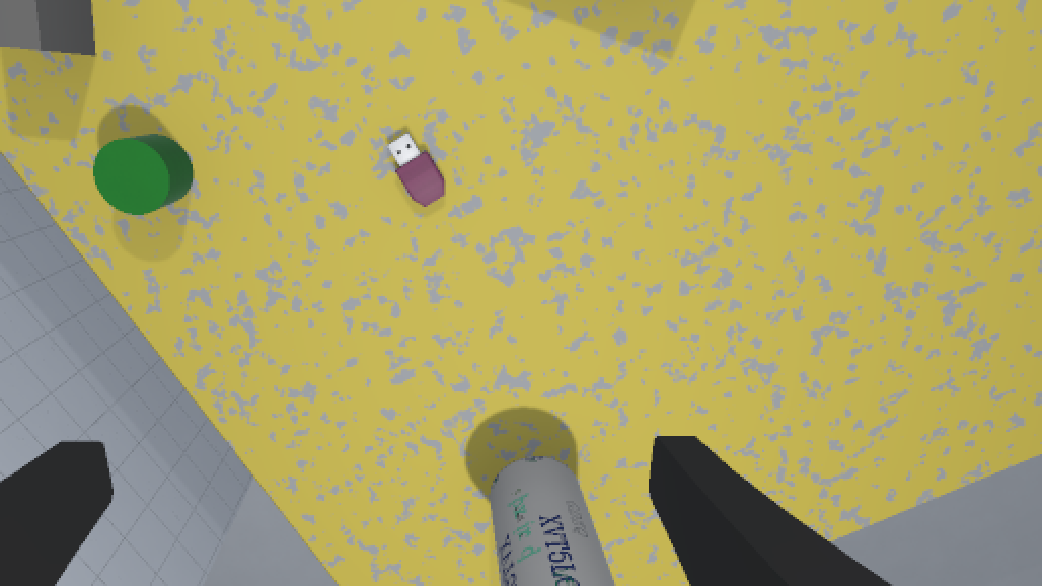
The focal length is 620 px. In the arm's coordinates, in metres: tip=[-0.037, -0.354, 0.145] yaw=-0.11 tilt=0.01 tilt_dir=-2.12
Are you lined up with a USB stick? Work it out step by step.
USB stick: pixel (416, 171)
Spot straight below the gripper: (417, 220)
Gap right in the image: about 0.001 m
Gap up in the image: about 0.025 m
Image right, in the arm's axes = (cos(yaw), sin(yaw)) = (cos(-0.11), sin(-0.11)) = (0.994, -0.110)
Image up, in the arm's axes = (-sin(yaw), cos(yaw)) = (0.110, 0.994)
Move = gap right * image right + gap up * image up = 0.001 * (0.994, -0.110) + 0.025 * (0.110, 0.994) = (0.004, 0.025) m
Goal = tip + move = (-0.037, -0.354) + (0.004, 0.025) = (-0.033, -0.329) m
Length of the move = sqrt(0.004^2 + 0.025^2) = 0.025 m
Lined up (within 0.02 m)? 0.025 >= 0.02, so no
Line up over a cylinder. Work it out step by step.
Cylinder: pixel (142, 173)
Spot straight below the gripper: (417, 220)
Gap right in the image: about -0.122 m
Gap up in the image: about 0.028 m
Image right, in the arm's axes = (cos(yaw), sin(yaw)) = (cos(-0.11), sin(-0.11)) = (0.994, -0.110)
Image up, in the arm's axes = (-sin(yaw), cos(yaw)) = (0.110, 0.994)
Move = gap right * image right + gap up * image up = -0.122 * (0.994, -0.110) + 0.028 * (0.110, 0.994) = (-0.118, 0.041) m
Goal = tip + move = (-0.037, -0.354) + (-0.118, 0.041) = (-0.155, -0.313) m
Length of the move = sqrt((-0.118)^2 + 0.041^2) = 0.125 m
Lined up already (within 0.02 m)? 0.125 >= 0.02, so no
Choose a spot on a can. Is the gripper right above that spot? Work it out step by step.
Can: pixel (556, 574)
Spot straight below the gripper: (417, 220)
Gap right in the image: about 0.061 m
Gap up in the image: about -0.138 m
Image right, in the arm's axes = (cos(yaw), sin(yaw)) = (cos(-0.11), sin(-0.11)) = (0.994, -0.110)
Image up, in the arm's axes = (-sin(yaw), cos(yaw)) = (0.110, 0.994)
Move = gap right * image right + gap up * image up = 0.061 * (0.994, -0.110) + (-0.138) * (0.110, 0.994) = (0.045, -0.144) m
Goal = tip + move = (-0.037, -0.354) + (0.045, -0.144) = (0.008, -0.498) m
Length of the move = sqrt(0.045^2 + (-0.144)^2) = 0.151 m
Lined up (within 0.02 m)? 0.151 >= 0.02, so no
